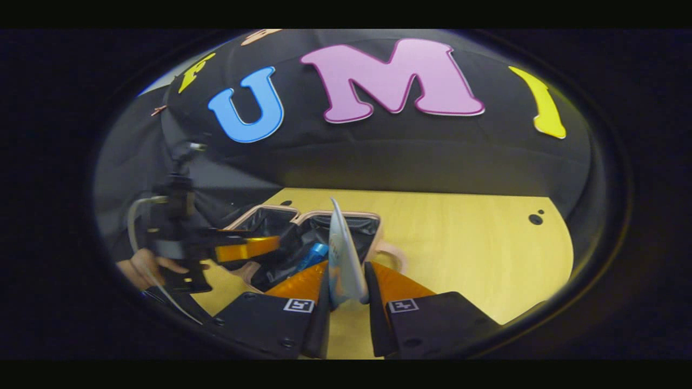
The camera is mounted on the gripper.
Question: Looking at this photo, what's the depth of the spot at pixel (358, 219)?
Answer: approx. 38.2cm

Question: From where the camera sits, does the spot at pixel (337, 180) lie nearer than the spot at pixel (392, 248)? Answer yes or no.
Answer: no

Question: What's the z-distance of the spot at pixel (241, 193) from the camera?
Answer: approx. 68.5cm

